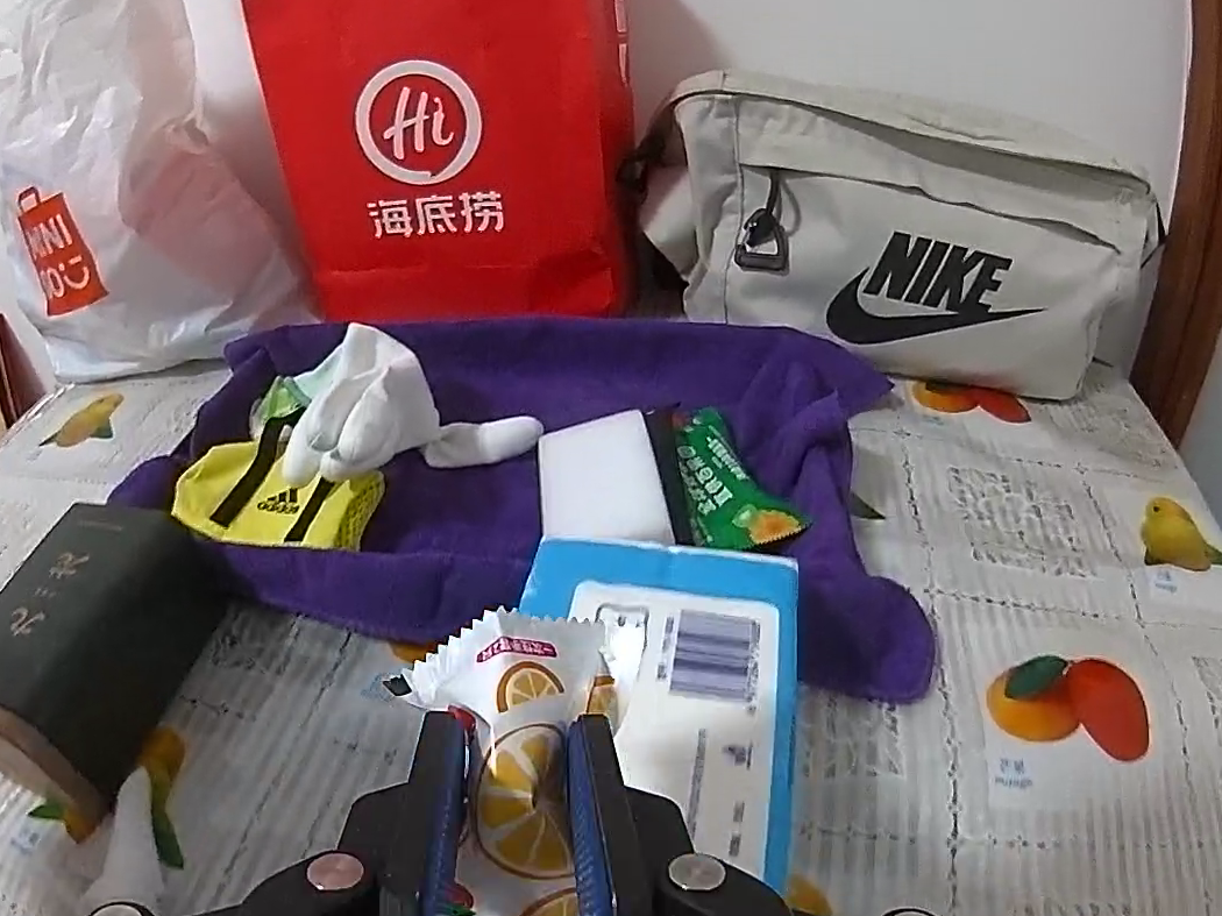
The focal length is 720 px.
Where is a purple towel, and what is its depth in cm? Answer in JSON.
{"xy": [561, 377], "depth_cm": 41.7}
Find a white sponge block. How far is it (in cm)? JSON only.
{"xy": [601, 482], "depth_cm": 29.0}
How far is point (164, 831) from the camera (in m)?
0.236
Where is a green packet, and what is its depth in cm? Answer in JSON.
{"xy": [730, 513], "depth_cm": 29.6}
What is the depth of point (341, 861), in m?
0.076
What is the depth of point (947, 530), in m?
0.305
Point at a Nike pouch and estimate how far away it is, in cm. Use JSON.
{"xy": [950, 241], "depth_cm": 33.5}
